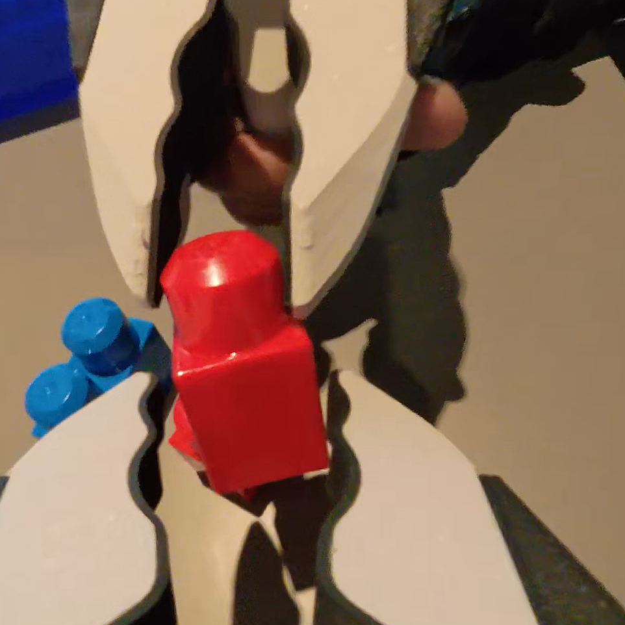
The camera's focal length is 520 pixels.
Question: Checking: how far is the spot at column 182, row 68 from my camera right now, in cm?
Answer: 13

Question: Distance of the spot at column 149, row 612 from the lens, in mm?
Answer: 61

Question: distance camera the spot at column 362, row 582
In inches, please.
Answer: 3

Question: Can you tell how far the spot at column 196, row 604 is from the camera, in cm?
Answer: 19

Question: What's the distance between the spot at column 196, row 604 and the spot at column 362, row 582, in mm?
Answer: 154

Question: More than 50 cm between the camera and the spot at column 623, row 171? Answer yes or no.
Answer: no

